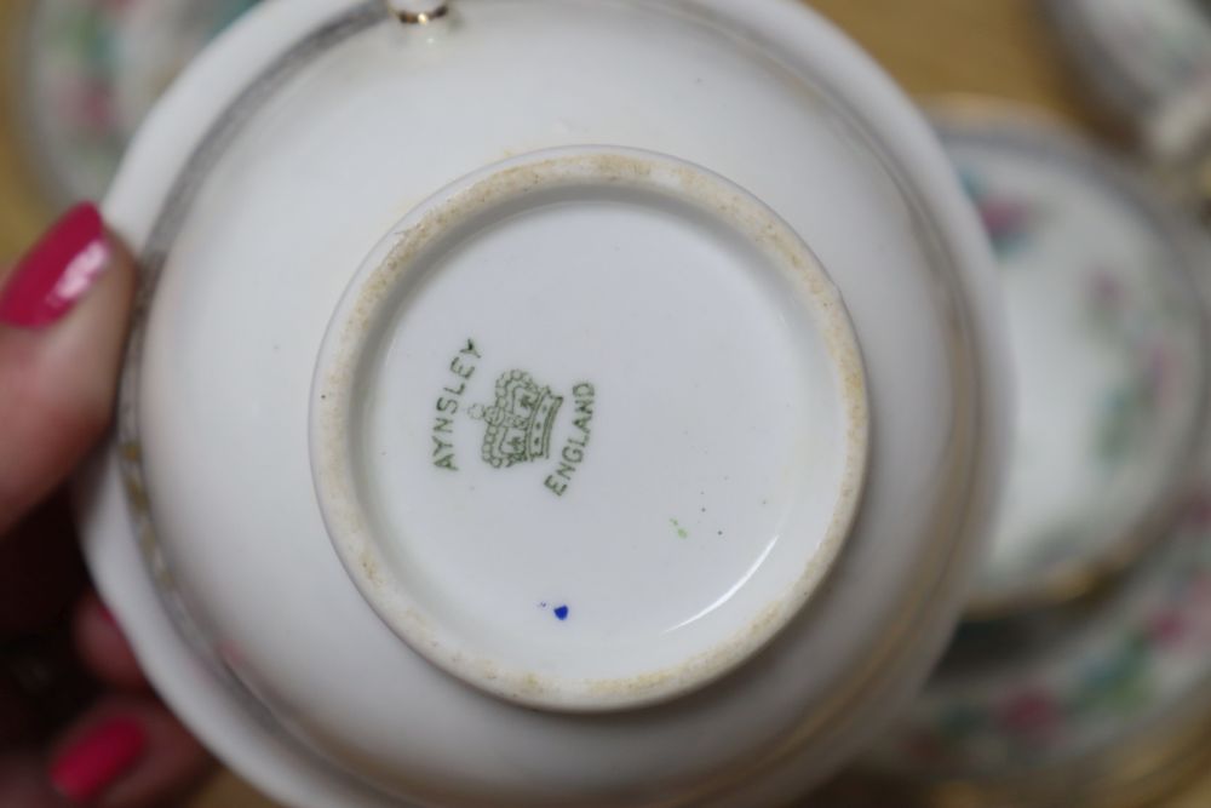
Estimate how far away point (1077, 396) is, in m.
0.314
